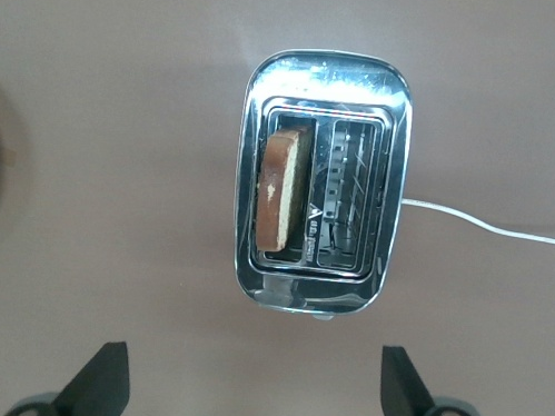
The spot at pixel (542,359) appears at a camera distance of 615 millimetres.
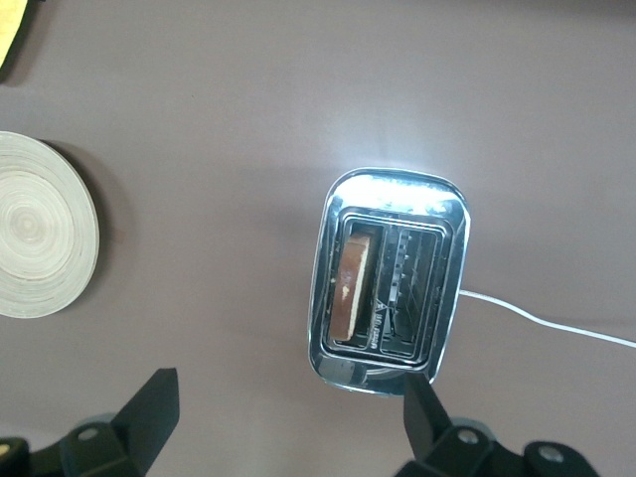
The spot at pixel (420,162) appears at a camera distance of 554 millimetres.
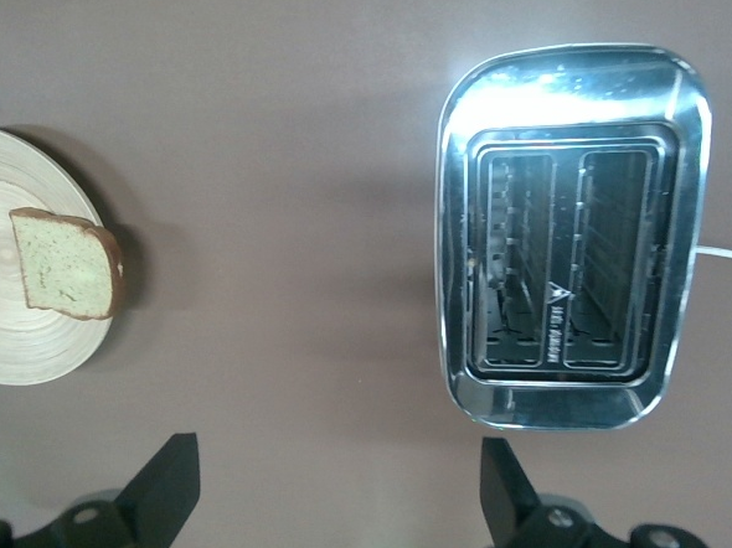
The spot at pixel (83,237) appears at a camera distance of 500 millimetres.
